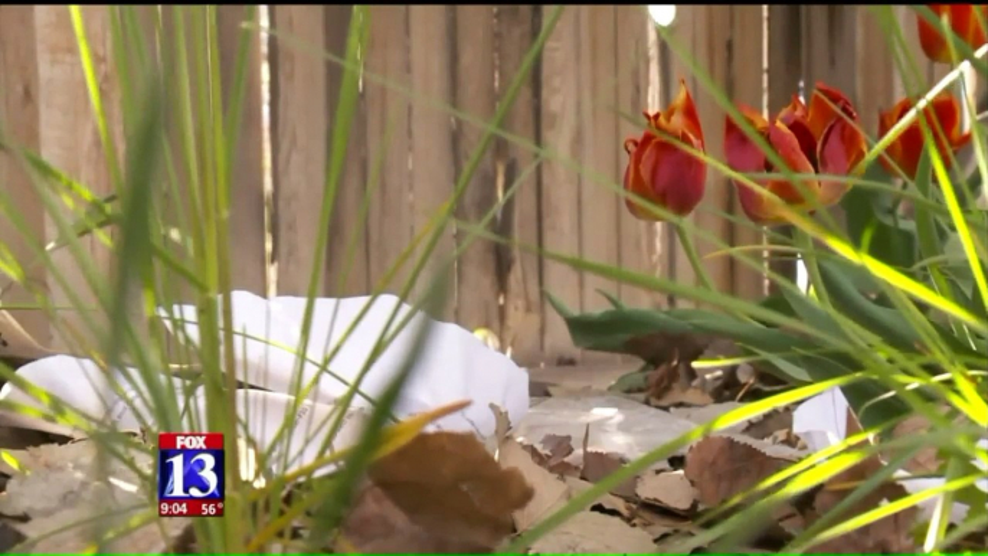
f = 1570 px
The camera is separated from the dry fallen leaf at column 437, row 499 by 769 millimetres.
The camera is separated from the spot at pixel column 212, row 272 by 731 millimetres.
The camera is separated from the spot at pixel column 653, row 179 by 1148 millimetres.
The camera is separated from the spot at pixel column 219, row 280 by 730 millimetres.
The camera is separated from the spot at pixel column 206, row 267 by 732 millimetres.
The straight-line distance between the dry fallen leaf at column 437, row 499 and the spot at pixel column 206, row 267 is 160 millimetres.
